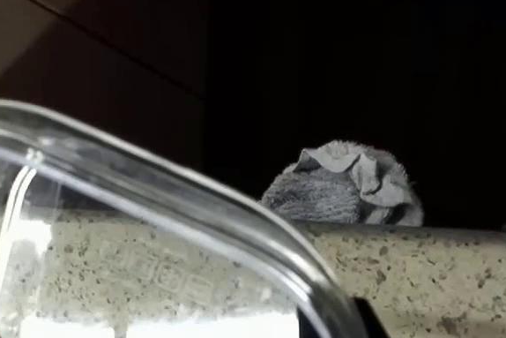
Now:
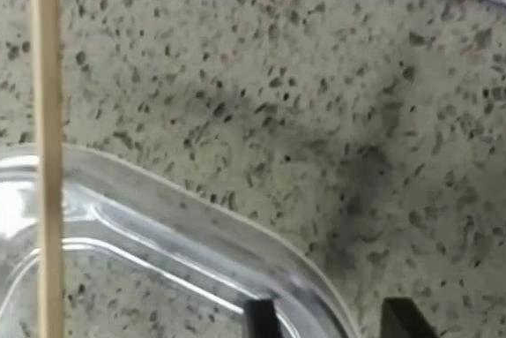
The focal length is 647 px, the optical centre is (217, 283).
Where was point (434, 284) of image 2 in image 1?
out of view
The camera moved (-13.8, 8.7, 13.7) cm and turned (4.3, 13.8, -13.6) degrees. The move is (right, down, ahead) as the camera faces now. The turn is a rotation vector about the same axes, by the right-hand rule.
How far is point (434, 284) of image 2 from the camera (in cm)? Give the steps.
Match in image 1: out of view, so can't triangulate
Depth by eye ≈ 20.7 cm
